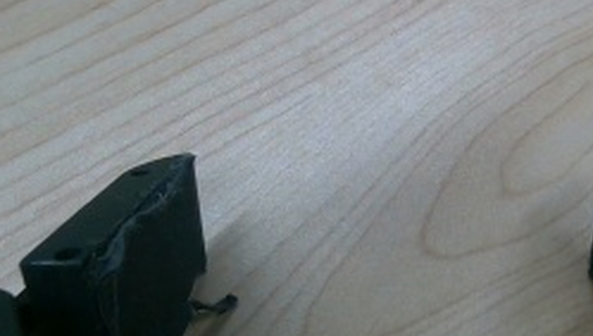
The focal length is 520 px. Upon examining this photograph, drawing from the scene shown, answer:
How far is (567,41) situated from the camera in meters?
0.121

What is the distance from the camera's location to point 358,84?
0.394 ft

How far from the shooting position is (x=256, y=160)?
0.113 m

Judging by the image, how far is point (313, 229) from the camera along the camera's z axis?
4.11 inches

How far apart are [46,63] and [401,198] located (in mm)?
90

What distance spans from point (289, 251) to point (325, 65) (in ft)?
0.152

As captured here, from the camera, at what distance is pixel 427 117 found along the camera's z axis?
0.375 ft

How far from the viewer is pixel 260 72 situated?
125mm

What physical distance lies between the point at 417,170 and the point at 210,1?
0.069 m

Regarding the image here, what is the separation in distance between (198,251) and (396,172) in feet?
0.146

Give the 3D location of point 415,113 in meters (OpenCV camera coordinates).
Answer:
(0.027, -0.012, 0.115)

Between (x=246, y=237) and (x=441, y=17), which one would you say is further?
(x=441, y=17)

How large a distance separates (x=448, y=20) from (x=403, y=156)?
0.134ft

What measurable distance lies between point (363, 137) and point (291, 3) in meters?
0.043

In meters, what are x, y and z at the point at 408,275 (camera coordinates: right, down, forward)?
(0.022, 0.021, 0.098)

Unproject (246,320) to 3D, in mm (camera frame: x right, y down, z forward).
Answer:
(-9, 29, 97)

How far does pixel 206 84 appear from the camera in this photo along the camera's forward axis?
124 mm

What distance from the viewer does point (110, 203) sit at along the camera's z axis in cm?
7.5

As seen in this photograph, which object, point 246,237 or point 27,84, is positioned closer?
point 246,237

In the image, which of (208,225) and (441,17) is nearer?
(208,225)

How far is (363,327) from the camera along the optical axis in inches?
3.70
